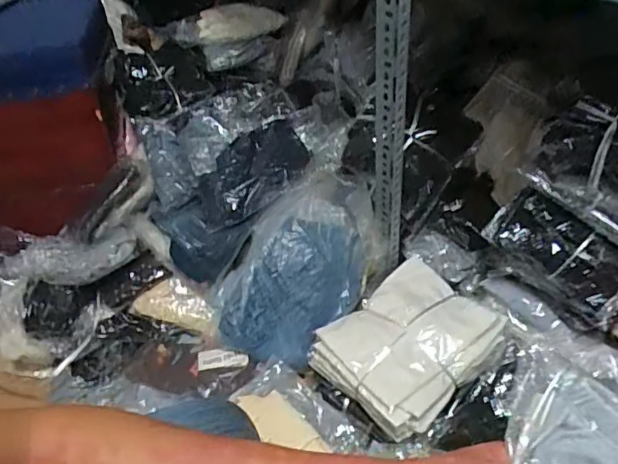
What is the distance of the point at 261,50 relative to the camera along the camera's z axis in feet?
4.243

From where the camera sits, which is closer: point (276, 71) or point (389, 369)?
point (389, 369)

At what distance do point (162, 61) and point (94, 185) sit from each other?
1.204 ft

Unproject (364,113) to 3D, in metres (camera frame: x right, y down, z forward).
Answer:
(0.102, -0.218, 1.002)

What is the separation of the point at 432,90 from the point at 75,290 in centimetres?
78.3

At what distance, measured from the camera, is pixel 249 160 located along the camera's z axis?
3.559 ft

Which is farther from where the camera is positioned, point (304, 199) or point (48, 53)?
point (48, 53)

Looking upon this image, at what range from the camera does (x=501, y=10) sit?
0.956m

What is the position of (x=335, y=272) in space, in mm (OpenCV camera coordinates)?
(52, 78, 1054)

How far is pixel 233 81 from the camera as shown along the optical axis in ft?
4.049

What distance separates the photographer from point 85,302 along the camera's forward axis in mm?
1063

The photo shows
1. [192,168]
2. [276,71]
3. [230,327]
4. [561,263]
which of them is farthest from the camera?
[276,71]

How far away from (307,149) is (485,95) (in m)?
0.359

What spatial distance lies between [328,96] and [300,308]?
0.458 m

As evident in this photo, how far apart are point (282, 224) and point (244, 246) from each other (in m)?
0.086

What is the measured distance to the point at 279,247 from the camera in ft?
3.372

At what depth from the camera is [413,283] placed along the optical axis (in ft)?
3.293

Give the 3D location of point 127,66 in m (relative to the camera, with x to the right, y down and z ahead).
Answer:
(-0.425, -0.389, 1.275)

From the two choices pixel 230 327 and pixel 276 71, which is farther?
pixel 276 71

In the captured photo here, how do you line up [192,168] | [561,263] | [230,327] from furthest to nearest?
[192,168] → [230,327] → [561,263]

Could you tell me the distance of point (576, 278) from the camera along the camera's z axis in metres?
0.839

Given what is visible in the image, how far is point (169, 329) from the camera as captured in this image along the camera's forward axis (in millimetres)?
1078

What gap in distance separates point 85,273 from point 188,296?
20.0cm
